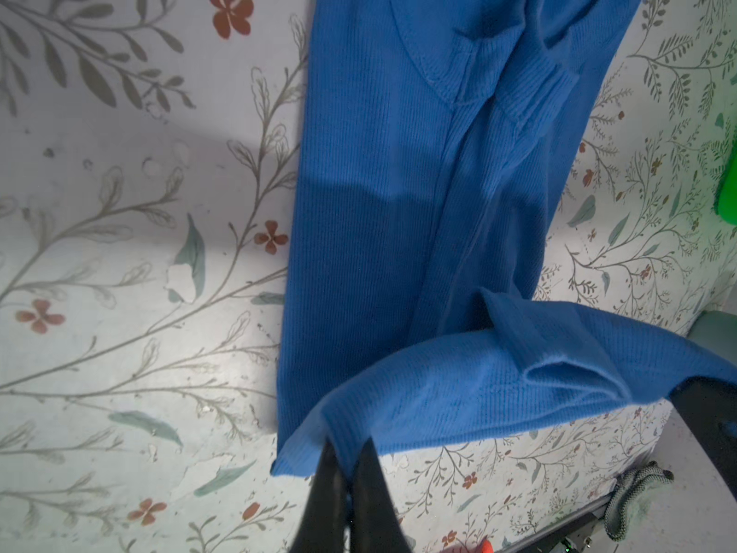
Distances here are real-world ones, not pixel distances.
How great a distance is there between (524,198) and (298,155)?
137 millimetres

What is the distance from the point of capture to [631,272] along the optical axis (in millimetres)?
320

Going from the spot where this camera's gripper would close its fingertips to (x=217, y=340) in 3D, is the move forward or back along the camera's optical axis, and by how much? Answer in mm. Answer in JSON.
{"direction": "forward", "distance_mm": 46}

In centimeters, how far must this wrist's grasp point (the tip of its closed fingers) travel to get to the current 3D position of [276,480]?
11.8

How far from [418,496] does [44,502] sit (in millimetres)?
236

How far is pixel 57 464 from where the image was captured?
0.401 ft

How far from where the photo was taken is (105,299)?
114mm

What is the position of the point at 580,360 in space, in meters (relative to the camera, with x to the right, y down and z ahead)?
(0.073, 0.027, 0.112)

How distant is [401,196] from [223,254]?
88mm

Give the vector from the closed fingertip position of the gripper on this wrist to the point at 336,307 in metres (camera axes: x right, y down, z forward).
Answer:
(-0.011, -0.035, 0.063)

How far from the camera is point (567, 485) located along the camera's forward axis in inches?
16.08

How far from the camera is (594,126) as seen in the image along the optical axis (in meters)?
0.23

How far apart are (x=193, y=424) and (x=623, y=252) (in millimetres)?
366

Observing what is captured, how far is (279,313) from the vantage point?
151 millimetres

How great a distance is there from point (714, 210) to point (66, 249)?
22.37 inches

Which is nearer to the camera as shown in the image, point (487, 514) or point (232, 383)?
point (232, 383)

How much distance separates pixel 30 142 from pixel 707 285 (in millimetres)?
655

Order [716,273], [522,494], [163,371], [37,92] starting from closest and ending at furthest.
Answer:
[37,92] → [163,371] → [522,494] → [716,273]

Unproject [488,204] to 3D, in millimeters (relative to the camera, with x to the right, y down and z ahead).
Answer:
(65, -37, 172)

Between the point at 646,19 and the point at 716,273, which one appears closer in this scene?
the point at 646,19

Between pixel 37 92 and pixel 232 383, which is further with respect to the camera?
pixel 232 383

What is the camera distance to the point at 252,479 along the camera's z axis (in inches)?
6.80

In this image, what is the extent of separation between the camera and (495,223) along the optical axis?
7.36 inches

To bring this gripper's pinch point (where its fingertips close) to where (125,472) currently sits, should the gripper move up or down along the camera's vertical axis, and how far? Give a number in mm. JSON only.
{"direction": "down", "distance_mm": 35}

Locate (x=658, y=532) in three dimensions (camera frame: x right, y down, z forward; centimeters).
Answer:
(48.8, 40.3, 55.7)

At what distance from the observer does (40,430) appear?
4.57 inches

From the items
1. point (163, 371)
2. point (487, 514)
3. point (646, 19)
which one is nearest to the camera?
point (163, 371)
